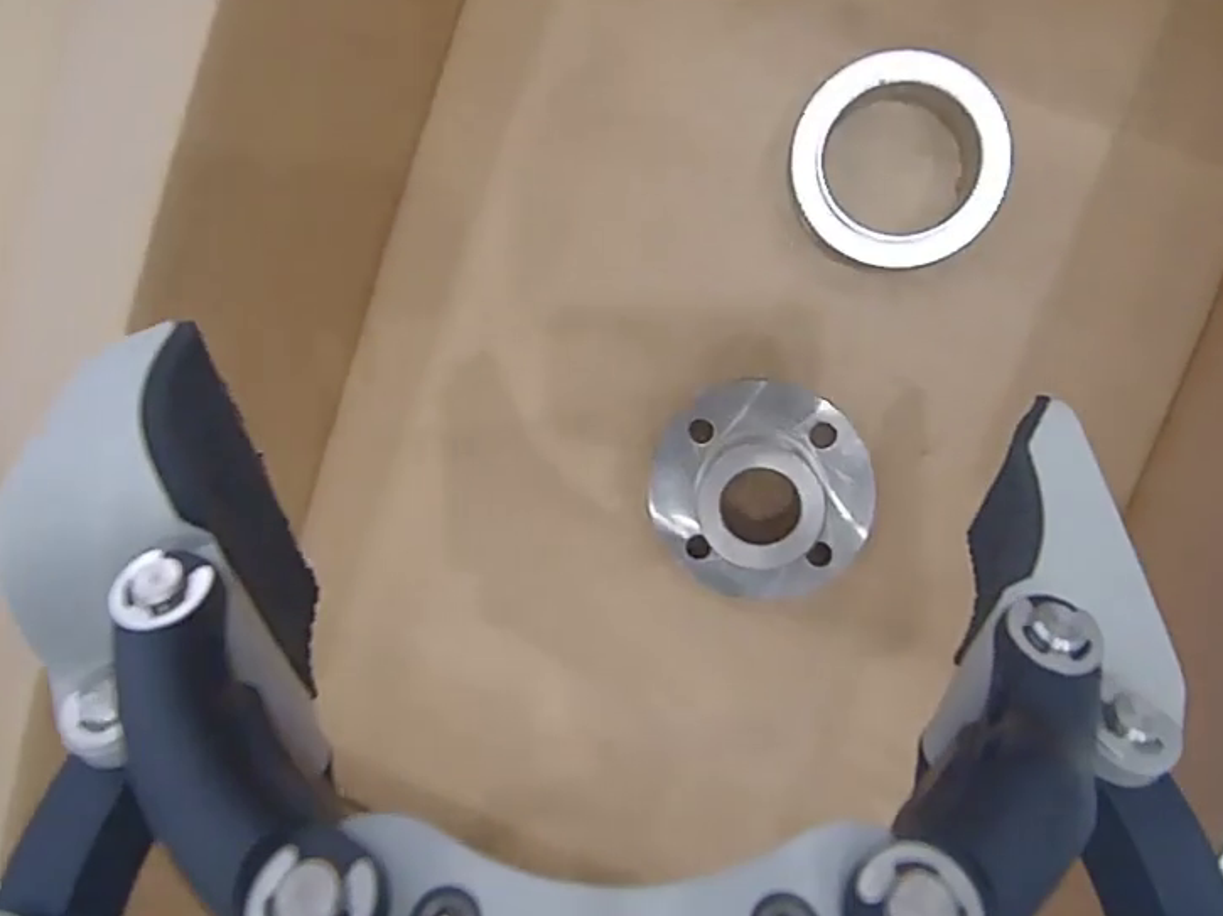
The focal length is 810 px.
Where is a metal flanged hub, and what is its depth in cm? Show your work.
Position in the image: (765, 476)
Endpoints: (650, 487), (872, 487)
Size in pixels = 872 - 650 = 222 px
True size ~ 5.5 cm
Depth = focal length * true size / size in pixels = 810 * 5.5 / 222 = 20.1 cm
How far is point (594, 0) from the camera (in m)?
0.20
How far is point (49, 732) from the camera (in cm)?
18.6
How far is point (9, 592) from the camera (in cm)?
7.9
